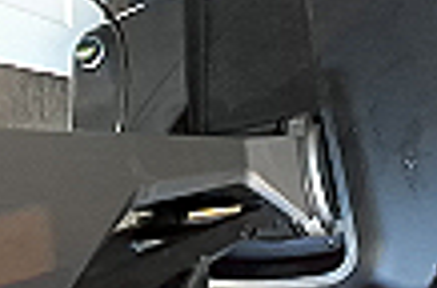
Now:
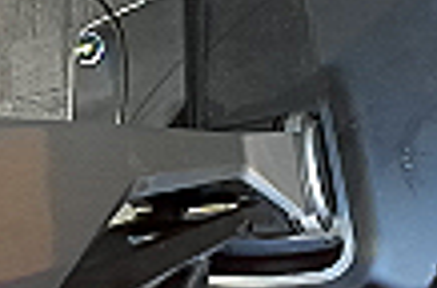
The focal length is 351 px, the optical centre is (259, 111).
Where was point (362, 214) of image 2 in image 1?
[366, 219]
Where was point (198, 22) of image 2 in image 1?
[198, 25]
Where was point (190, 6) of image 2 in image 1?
[190, 9]
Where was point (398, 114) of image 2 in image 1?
[400, 116]
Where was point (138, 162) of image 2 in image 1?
[140, 173]
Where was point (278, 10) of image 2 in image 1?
[278, 12]
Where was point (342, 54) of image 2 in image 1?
[343, 56]
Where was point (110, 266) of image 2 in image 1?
[113, 279]
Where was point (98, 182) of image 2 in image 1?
[100, 195]
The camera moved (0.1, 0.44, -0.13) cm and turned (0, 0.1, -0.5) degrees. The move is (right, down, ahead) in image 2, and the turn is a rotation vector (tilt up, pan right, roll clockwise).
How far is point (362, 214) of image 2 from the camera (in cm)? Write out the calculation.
Match in image 1: (366, 219)
Lens distortion: small
Corrected for the turn = (366, 219) rotated by (0, -0.1, 0.5) degrees = (364, 220)
Disparity in y = 220 - 214 = 6 px, too small to triangulate
Depth by eye ≈ 38.2 cm
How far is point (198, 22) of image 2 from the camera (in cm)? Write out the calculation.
Match in image 1: (198, 25)
Lens distortion: small
Corrected for the turn = (198, 25) rotated by (0, -0.1, 0.5) degrees = (198, 24)
Disparity in y = 24 - 22 = 2 px, too small to triangulate
Depth by eye ≈ 56.4 cm
